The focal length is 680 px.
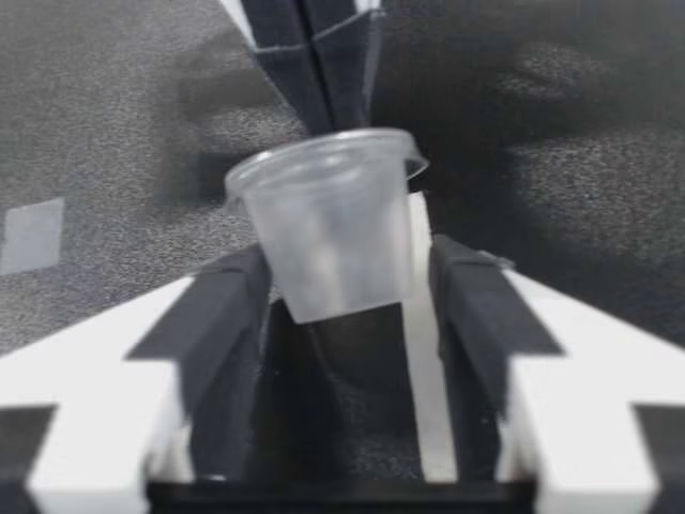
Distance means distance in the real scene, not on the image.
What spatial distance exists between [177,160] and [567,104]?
9.9 centimetres

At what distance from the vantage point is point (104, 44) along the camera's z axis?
20.3 centimetres

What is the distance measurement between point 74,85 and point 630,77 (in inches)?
5.97

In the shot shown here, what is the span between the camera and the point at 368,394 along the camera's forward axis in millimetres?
146

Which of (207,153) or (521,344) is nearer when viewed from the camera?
(521,344)

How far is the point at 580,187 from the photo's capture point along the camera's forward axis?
152mm

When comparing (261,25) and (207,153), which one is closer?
(261,25)

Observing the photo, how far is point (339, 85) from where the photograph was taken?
0.397ft

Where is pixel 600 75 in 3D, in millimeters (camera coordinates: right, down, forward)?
(62, -45, 161)

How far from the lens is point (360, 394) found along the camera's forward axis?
5.75 inches

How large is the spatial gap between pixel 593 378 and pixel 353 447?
3.28 inches

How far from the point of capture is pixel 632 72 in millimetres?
160

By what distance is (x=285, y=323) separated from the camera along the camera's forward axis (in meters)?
0.156

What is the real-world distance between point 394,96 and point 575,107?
4.4 centimetres

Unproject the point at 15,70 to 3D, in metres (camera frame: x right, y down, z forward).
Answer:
(-0.099, -0.060, 0.208)

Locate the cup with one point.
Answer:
(326, 236)

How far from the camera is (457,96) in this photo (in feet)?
0.551
